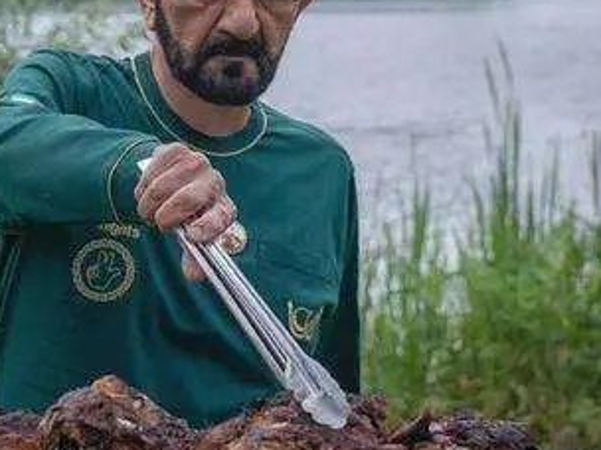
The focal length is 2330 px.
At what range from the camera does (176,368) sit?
3.24 m

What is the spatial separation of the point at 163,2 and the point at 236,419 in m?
0.72

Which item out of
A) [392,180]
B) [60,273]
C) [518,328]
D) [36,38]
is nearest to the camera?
[60,273]

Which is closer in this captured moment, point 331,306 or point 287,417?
point 287,417

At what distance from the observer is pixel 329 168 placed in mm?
3514

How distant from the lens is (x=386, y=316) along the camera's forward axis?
21.3ft

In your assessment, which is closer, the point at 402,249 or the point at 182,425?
the point at 182,425

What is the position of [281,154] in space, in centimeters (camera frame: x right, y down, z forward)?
(-3, -10, 343)

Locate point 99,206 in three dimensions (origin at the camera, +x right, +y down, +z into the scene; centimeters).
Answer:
(-24, -2, 275)

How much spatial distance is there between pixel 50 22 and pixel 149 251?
5.71 meters

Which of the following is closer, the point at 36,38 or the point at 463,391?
the point at 463,391

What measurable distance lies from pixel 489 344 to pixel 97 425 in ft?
12.0

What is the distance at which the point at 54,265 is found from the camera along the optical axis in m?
3.25

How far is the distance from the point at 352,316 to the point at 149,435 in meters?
1.02

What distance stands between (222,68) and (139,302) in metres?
0.36

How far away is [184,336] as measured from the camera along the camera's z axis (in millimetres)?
3253

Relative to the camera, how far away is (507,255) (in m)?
6.39

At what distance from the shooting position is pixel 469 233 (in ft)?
21.9

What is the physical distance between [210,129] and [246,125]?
2.7 inches

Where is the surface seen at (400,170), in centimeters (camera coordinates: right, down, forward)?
(31, -17, 725)

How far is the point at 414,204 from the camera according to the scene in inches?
262

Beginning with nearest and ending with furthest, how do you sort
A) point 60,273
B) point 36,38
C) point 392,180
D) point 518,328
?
point 60,273, point 518,328, point 392,180, point 36,38

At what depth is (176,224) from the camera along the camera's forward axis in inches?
99.2
